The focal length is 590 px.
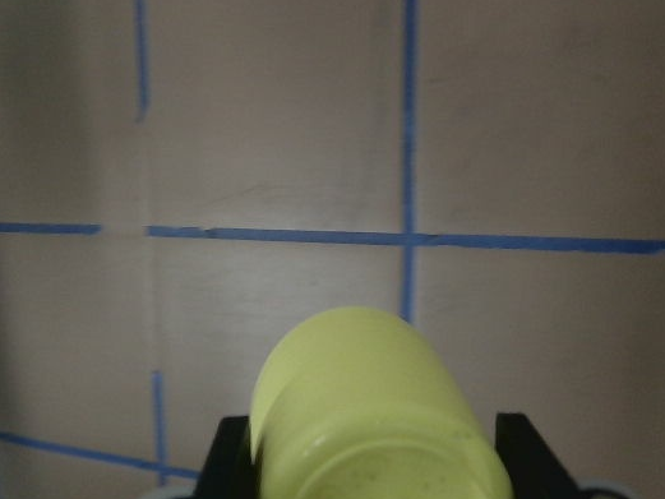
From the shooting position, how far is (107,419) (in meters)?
0.61

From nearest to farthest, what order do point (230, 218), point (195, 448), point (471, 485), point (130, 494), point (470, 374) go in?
1. point (471, 485)
2. point (470, 374)
3. point (230, 218)
4. point (195, 448)
5. point (130, 494)

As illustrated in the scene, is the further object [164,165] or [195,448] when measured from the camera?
[195,448]

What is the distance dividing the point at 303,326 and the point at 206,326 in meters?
0.38

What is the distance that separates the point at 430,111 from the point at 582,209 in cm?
13.0

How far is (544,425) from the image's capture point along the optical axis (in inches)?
18.05

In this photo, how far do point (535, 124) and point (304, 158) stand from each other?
0.18m

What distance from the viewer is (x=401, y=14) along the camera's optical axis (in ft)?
1.44

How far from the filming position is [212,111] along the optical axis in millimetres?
510

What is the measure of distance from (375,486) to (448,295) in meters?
0.35

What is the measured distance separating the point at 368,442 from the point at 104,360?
0.54 meters

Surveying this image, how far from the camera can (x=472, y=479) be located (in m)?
0.12

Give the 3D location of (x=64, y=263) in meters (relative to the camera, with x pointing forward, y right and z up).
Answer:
(0.598, -0.271, -0.014)

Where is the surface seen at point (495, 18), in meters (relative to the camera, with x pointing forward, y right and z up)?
(0.418, 0.116, 0.164)

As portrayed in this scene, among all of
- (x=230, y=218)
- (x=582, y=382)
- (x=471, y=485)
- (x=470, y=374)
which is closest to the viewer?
(x=471, y=485)

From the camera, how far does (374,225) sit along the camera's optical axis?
1.565ft

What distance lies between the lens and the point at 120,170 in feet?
1.82

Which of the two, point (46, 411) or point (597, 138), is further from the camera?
point (46, 411)

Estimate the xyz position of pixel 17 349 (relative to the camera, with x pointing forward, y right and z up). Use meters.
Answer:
(0.643, -0.341, -0.108)

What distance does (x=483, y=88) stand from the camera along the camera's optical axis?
1.408 feet

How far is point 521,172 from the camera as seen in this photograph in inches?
16.95

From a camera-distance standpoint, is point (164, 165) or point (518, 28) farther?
point (164, 165)

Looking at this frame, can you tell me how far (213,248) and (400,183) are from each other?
0.18 m
